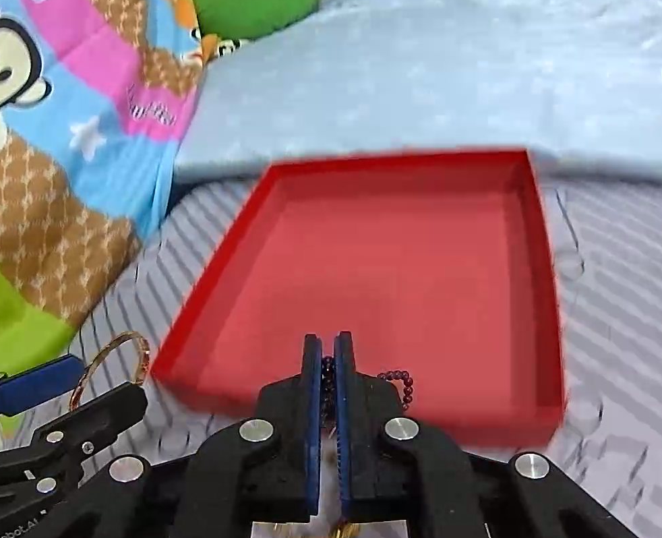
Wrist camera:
the point at (373, 188) camera depth	38 cm
closer to camera (the point at (418, 109) vs the point at (269, 267))	the point at (269, 267)
the point at (646, 344) or the point at (427, 510) nearer camera	the point at (427, 510)
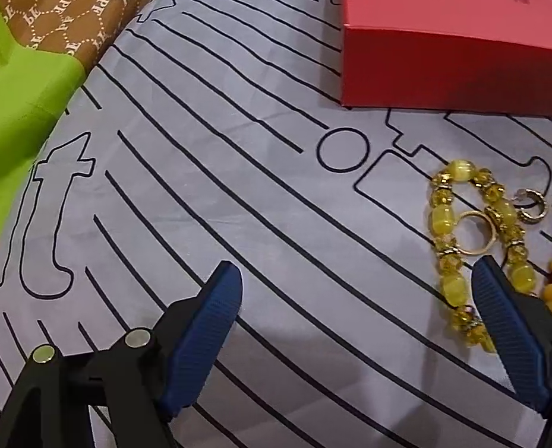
the point at (391, 412) camera depth	12 cm
closer to camera (the point at (291, 75) vs the point at (158, 249))	the point at (158, 249)
the point at (482, 25) or the point at (501, 318) nearer camera	the point at (501, 318)
